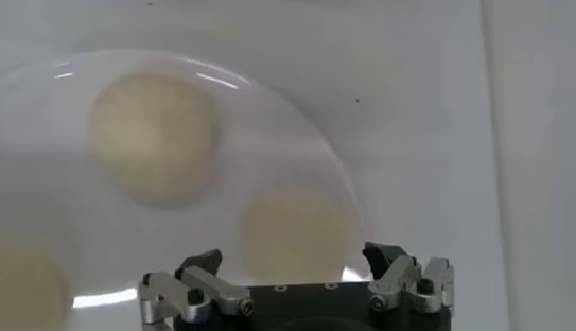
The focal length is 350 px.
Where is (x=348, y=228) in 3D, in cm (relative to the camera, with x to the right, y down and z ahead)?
(4.7, 5.0, 27.7)

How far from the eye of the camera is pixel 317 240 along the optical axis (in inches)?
10.55

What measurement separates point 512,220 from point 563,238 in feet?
0.128

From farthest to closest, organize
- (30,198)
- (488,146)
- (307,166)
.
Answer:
(488,146)
(307,166)
(30,198)

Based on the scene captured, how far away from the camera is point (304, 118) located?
0.275 metres

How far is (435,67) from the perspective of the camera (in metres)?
0.321

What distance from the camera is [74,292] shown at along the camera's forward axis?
8.55 inches

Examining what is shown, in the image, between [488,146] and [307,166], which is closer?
[307,166]

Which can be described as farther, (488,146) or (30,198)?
(488,146)

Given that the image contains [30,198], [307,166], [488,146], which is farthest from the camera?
[488,146]

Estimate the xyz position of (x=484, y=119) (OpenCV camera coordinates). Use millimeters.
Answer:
(181, -43, 330)

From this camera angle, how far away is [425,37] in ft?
1.057

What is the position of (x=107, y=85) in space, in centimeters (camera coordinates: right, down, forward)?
(-12.4, -5.5, 23.8)

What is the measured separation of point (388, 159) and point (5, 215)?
0.904 ft

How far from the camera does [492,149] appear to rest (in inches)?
12.97

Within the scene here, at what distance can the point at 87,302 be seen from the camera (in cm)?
21.9

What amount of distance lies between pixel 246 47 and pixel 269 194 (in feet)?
0.378

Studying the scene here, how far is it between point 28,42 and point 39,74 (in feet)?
0.077

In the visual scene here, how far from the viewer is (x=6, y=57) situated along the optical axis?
224 millimetres

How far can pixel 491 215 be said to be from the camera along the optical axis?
32.0 centimetres

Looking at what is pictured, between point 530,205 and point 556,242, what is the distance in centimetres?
3.5

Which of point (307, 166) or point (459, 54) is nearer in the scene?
point (307, 166)

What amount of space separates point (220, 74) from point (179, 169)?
0.251 feet
